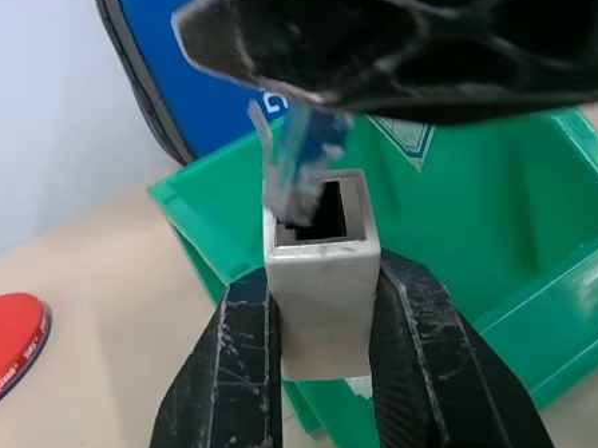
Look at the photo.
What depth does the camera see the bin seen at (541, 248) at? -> About 19 cm.
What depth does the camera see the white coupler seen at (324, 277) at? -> About 8 cm.
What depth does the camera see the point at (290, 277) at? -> About 8 cm.
